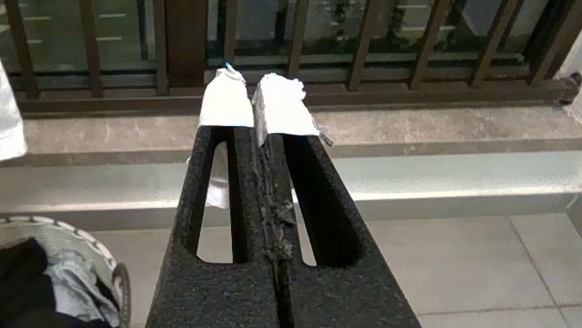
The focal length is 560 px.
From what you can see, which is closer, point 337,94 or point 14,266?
point 14,266

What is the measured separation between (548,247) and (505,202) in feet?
0.405

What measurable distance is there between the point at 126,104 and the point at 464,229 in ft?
2.546

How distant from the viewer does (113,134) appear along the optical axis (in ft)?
3.424

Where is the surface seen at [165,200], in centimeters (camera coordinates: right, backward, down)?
(-26.9, -118.2, 7.7)

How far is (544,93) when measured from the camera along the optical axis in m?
1.165

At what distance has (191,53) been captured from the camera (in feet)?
3.382

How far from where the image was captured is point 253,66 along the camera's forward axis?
1.072 meters

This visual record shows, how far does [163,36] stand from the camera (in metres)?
0.986

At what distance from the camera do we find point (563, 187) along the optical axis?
51.22 inches

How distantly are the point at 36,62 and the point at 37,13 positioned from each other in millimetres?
114

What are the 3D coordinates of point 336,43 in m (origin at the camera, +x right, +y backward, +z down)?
(0.086, -1.085, -0.233)

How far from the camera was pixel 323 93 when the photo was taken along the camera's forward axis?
3.631ft

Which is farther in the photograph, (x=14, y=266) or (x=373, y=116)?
(x=373, y=116)

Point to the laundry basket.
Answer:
[98,249]

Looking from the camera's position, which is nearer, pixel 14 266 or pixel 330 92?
pixel 14 266

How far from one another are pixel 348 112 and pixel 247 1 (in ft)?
1.008

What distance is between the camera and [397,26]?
1076 mm
